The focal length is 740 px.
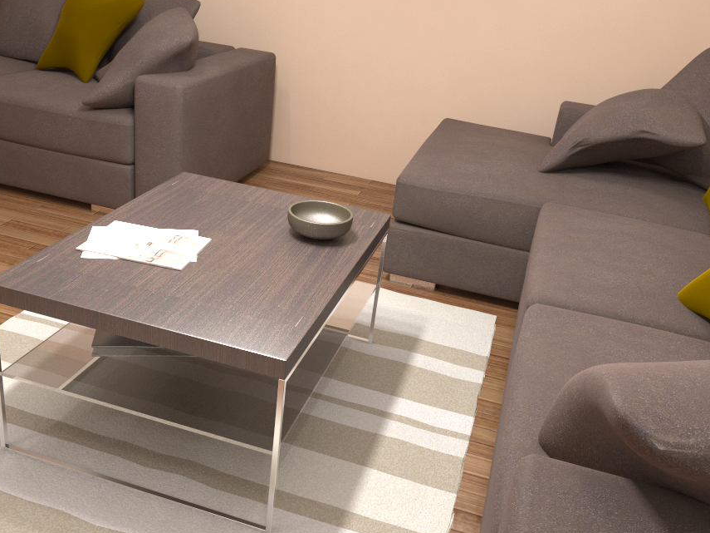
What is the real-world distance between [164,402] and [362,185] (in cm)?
295

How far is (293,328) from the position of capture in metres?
1.91

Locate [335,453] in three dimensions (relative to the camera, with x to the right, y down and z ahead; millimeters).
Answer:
(-63, 587, 2324)

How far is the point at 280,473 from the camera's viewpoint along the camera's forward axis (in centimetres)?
221

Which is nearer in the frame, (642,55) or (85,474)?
(85,474)

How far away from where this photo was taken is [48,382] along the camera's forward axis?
6.72ft

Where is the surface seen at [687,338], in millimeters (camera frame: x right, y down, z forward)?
(954, 204, 2138)

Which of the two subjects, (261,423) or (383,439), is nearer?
(261,423)

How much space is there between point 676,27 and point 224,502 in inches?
139

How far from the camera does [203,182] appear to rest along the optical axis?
2824 millimetres

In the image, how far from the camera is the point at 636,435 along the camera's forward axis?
979mm

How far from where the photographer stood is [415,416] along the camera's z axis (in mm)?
2557

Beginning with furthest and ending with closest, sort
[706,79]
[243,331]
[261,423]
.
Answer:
[706,79], [261,423], [243,331]

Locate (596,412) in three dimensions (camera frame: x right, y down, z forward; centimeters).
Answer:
(39, 23, 120)

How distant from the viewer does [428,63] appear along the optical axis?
4.51m

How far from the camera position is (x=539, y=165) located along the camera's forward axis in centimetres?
348

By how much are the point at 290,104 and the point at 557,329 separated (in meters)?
3.19

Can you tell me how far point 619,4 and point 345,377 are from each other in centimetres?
277

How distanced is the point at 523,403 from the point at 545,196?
1.62 meters

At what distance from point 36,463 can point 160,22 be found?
2.42m

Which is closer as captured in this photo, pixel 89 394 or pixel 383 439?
pixel 89 394

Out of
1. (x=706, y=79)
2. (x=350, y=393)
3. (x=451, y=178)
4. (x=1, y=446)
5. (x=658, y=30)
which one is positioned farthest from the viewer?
(x=658, y=30)

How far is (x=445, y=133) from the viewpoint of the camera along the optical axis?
13.0ft
